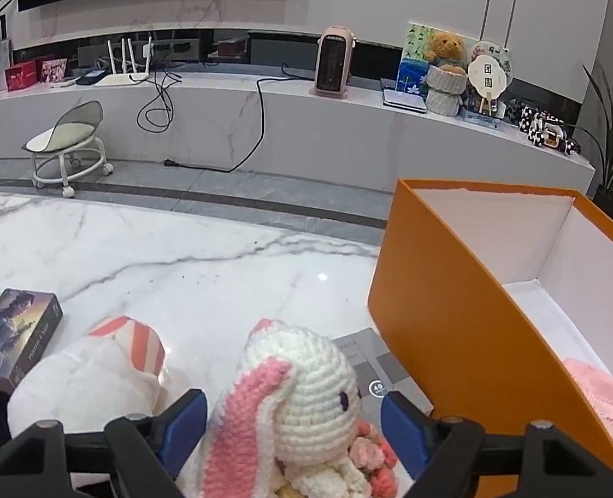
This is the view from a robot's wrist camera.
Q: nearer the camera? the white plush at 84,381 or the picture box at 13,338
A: I'd say the white plush.
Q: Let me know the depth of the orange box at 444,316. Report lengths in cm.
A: Depth: 23.3 cm.
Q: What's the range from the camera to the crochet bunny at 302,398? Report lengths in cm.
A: Approximately 14.5 cm.
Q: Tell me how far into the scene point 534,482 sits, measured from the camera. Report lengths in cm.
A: About 5.8 cm from the camera.
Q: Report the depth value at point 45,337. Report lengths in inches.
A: Maybe 10.5 in.
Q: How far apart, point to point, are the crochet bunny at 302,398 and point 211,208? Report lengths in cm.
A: My estimate is 115.5 cm.
